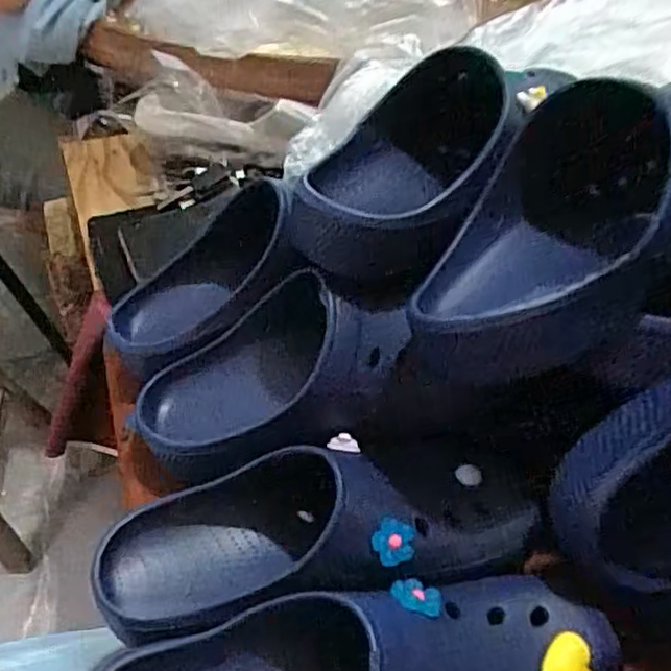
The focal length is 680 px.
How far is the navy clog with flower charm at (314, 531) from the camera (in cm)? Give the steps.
Opposite edges: (91, 572), (531, 482)
Physical span ≈ 25.4 cm
Apparent span = √((531 - 91)² + (572 - 482)²) = 449 px
Depth = focal length × physical span / apparent span = 680 × 25.4 / 449 = 38.5 cm
